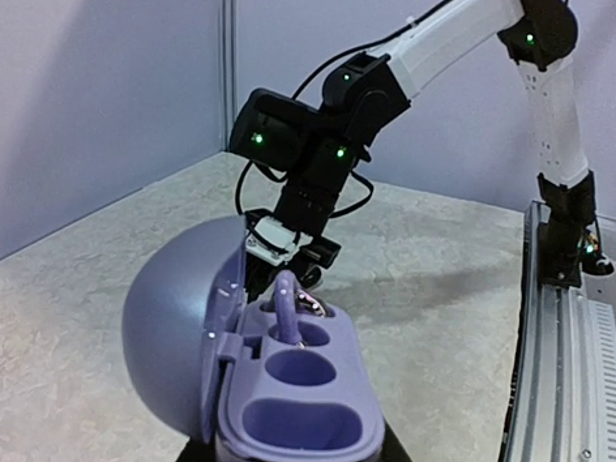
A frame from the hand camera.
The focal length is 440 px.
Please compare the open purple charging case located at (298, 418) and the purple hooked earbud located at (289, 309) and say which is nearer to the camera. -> open purple charging case
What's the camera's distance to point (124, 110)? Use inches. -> 30
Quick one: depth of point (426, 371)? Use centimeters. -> 44
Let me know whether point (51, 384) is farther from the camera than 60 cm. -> no
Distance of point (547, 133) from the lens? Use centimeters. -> 50
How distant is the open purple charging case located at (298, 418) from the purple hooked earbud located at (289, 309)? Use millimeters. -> 26
